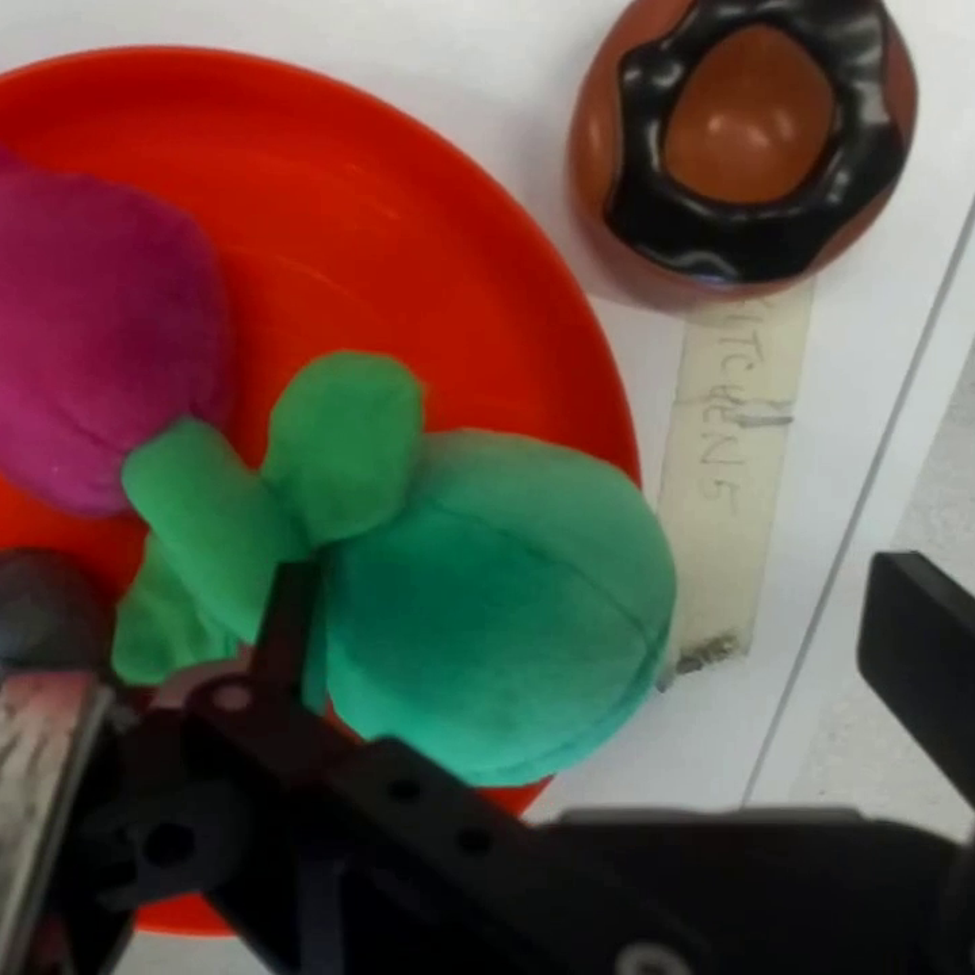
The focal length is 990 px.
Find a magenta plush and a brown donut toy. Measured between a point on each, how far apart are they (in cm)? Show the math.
Magenta plush: pixel (68, 272), depth ≈ 17.1 cm
Brown donut toy: pixel (748, 103), depth ≈ 17.4 cm
Offset across the image ≈ 12.2 cm
Depth offset = 17.4 - 17.1 = 0.3 cm
Straight-line distance = √(offset across the image² + depth offset²) = √(12.2² + 0.3²) = 12.2 cm
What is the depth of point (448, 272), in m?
0.21
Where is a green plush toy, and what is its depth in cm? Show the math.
Pixel: (482, 536)
Edge pixels: (122, 479), (666, 641)
Size in the image = √((666 - 122)² + (641 - 479)²) = 568 px
Real size ≈ 9.9 cm
Depth = focal length × real size / size in the image = 990 × 9.9 / 568 = 17.3 cm
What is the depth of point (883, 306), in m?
0.21
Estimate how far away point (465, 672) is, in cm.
16.0
